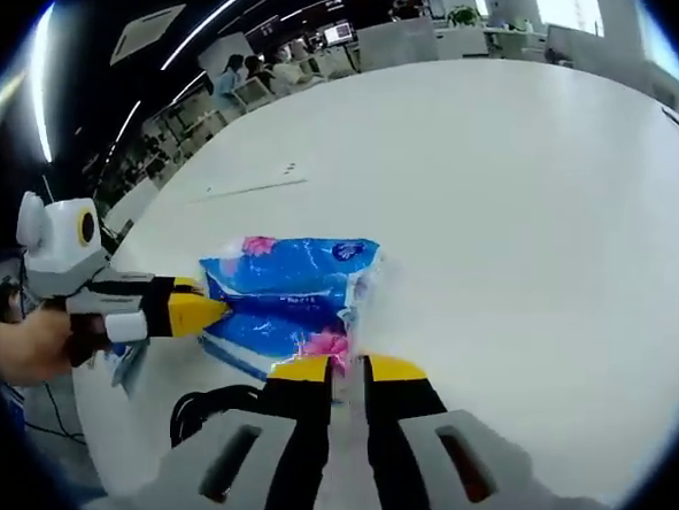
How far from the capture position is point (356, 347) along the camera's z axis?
134 millimetres

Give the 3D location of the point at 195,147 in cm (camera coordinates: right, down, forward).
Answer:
(-294.1, -216.2, 396.4)

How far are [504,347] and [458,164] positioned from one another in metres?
0.165

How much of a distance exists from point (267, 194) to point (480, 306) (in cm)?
26.0

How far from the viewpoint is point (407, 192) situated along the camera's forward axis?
196mm

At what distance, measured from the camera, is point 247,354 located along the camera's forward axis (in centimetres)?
15.0

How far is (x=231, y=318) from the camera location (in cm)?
16.7

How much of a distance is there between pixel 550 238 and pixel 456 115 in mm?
219

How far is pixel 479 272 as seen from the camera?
0.130 meters

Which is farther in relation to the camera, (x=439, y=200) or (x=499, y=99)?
(x=499, y=99)

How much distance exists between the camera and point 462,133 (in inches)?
8.74

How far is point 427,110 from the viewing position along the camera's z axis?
28.3cm

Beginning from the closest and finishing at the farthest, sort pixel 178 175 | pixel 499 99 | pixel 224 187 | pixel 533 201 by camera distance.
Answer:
pixel 533 201 < pixel 499 99 < pixel 224 187 < pixel 178 175

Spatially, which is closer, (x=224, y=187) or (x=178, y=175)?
(x=224, y=187)

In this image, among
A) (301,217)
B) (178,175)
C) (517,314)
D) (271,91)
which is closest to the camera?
(517,314)

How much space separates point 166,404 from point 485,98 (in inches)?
21.67

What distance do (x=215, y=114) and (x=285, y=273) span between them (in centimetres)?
451.3

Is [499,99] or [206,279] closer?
[206,279]

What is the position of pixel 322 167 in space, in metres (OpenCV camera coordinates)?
(-0.021, -0.105, 0.275)

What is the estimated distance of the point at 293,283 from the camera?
14.9 centimetres

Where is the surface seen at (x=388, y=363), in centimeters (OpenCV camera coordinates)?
(2.1, 4.7, 9.5)

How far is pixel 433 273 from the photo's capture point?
0.469 ft

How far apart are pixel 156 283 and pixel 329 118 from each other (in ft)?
1.252
